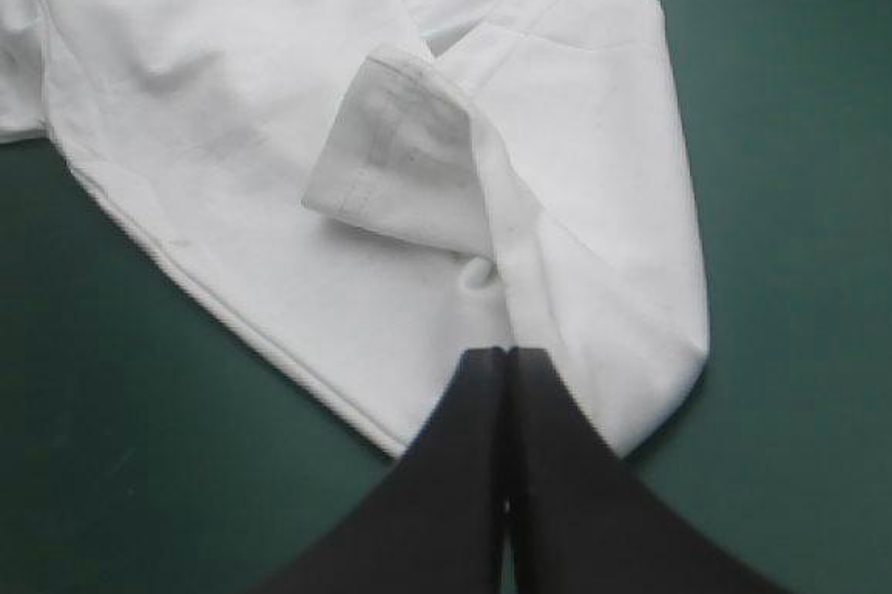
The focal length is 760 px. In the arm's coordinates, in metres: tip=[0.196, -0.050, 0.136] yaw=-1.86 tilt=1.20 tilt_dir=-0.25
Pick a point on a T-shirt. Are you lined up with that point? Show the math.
T-shirt: at (310, 67)
Spot straight below the gripper: (530, 584)
Gap right in the image ≈ -0.080 m
Gap up in the image ≈ 0.192 m
Image right, in the arm's axes = (cos(yaw), sin(yaw)) = (cos(-1.86), sin(-1.86)) = (-0.285, -0.958)
Image up, in the arm's axes = (-sin(yaw), cos(yaw)) = (0.958, -0.285)
Move = gap right × image right + gap up × image up = -0.080 × (-0.285, -0.958) + 0.192 × (0.958, -0.285) = (0.207, 0.022) m
New position = tip + move = (0.196, -0.050) + (0.207, 0.022) = (0.403, -0.028) m
Length of the move = √(0.207² + 0.022²) = 0.208 m
Lined up (within 0.02 m)? 0.208 ≥ 0.02, so no
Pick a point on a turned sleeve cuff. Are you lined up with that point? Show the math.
Turned sleeve cuff: at (386, 145)
Spot straight below the gripper: (530, 584)
Gap right in the image ≈ -0.043 m
Gap up in the image ≈ 0.132 m
Image right, in the arm's axes = (cos(yaw), sin(yaw)) = (cos(-1.86), sin(-1.86)) = (-0.285, -0.958)
Image up, in the arm's axes = (-sin(yaw), cos(yaw)) = (0.958, -0.285)
Move = gap right × image right + gap up × image up = -0.043 × (-0.285, -0.958) + 0.132 × (0.958, -0.285) = (0.139, 0.004) m
New position = tip + move = (0.196, -0.050) + (0.139, 0.004) = (0.335, -0.046) m
Length of the move = √(0.139² + 0.004²) = 0.139 m
Lined up (within 0.02 m)? 0.139 ≥ 0.02, so no
